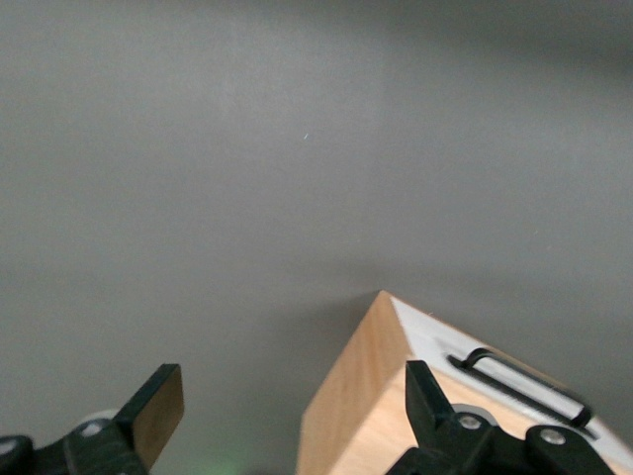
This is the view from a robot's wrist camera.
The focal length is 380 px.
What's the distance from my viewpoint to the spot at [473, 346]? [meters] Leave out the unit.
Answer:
0.559
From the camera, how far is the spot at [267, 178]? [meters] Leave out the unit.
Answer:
0.562
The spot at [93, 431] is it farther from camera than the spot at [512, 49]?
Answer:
no
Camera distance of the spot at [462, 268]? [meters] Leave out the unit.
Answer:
0.583
